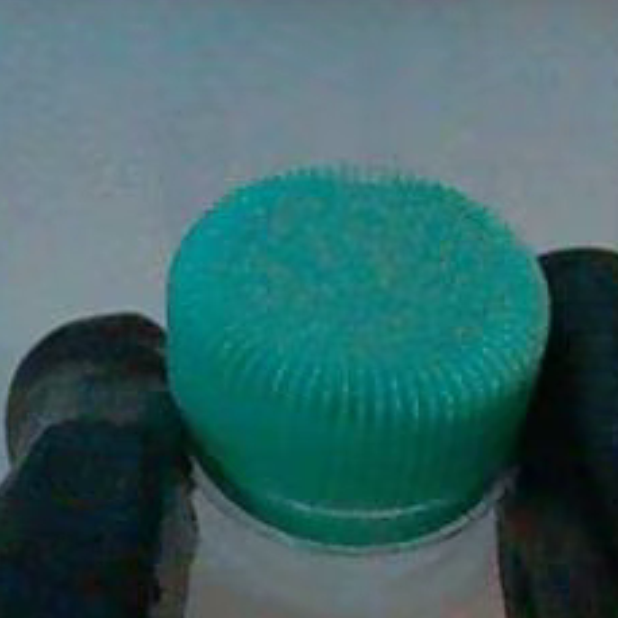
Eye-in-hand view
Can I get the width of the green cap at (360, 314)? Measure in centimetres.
2.8 cm
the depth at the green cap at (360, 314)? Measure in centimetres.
8.2 cm
